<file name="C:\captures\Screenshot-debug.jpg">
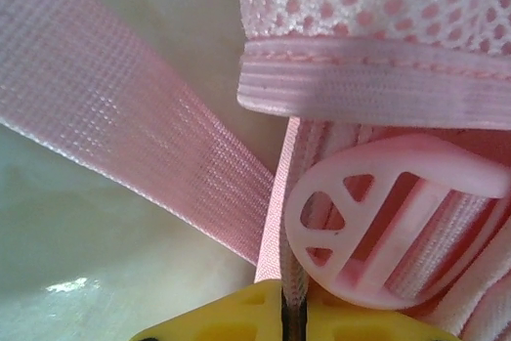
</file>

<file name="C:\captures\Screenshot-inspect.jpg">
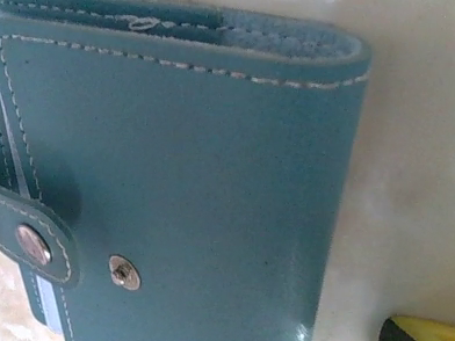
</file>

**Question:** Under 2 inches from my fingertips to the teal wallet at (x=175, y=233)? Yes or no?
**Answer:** yes

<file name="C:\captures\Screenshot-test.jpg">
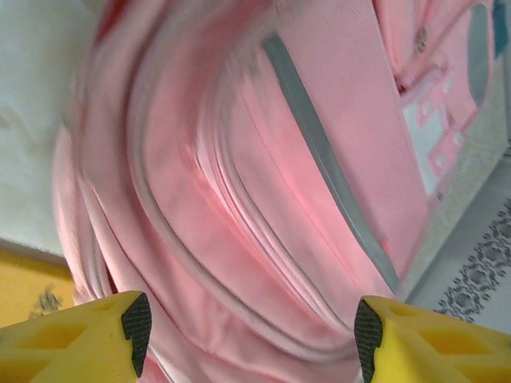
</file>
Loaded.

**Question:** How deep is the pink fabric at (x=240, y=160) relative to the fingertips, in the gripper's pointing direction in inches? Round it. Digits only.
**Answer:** 3

